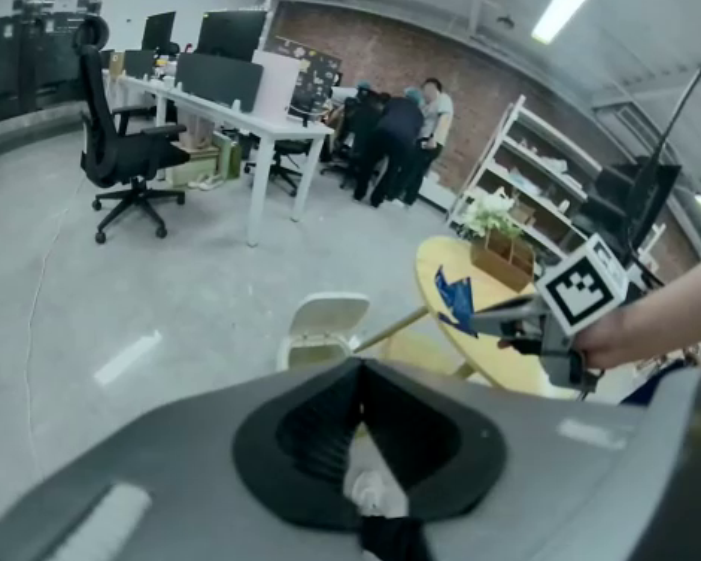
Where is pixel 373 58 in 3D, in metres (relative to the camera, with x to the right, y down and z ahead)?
(0.352, -3.476, 2.529)

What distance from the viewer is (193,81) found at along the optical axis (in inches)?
33.02

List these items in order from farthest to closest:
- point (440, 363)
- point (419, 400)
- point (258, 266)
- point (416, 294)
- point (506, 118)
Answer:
point (506, 118), point (416, 294), point (258, 266), point (440, 363), point (419, 400)

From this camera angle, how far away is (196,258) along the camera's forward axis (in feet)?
3.71

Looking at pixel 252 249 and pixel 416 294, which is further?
pixel 416 294

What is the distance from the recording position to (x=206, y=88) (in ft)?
2.77

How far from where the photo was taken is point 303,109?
1056 millimetres

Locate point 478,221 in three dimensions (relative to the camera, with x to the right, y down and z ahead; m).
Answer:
(0.428, -0.189, 0.672)

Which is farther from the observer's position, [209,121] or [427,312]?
[209,121]

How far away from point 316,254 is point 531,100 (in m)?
3.79

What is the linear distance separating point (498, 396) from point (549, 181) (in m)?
4.04

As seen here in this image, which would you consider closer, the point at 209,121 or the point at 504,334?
the point at 504,334

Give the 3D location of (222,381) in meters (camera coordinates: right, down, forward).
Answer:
(-0.502, 0.412, 0.812)

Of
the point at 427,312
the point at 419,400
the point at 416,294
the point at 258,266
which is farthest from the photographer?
the point at 416,294

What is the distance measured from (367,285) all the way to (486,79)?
3.53m

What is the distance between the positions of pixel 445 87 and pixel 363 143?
1.86m

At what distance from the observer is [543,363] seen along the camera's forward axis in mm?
215

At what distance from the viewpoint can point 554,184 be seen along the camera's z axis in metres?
2.43

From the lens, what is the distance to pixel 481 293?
21.86 inches

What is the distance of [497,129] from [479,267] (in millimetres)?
3369

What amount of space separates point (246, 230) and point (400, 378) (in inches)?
62.63

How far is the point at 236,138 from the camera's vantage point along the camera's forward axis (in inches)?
81.28

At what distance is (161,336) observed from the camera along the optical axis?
0.81 m
